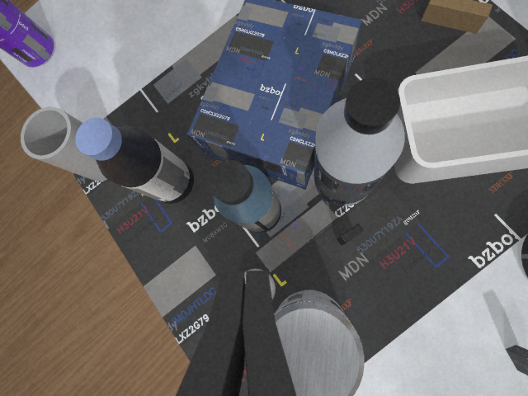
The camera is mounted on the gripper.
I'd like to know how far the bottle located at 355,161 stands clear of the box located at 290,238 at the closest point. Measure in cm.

0.6 centimeters.

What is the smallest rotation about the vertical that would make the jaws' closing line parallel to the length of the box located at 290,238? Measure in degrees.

36 deg.

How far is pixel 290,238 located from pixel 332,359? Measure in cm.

12.3 centimeters.

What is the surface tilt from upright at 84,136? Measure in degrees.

90 deg.

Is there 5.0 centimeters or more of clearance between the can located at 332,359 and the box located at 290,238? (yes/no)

No.

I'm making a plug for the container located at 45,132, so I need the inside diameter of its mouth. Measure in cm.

4.6 centimeters.

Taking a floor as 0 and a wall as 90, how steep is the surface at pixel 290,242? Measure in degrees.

0 deg.

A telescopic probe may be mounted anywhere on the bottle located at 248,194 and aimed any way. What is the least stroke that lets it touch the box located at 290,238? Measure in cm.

1.2 centimeters.

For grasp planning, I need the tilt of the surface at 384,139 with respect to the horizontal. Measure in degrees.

62 deg.

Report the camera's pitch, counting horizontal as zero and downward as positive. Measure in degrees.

76 deg.

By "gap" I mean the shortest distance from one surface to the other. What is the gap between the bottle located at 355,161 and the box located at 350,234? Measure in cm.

2.5 centimeters.

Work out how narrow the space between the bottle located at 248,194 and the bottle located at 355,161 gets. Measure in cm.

4.3 centimeters.

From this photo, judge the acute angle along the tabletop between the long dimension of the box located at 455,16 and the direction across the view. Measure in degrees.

22 deg.

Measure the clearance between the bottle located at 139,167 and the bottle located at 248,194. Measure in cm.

6.0 centimeters.

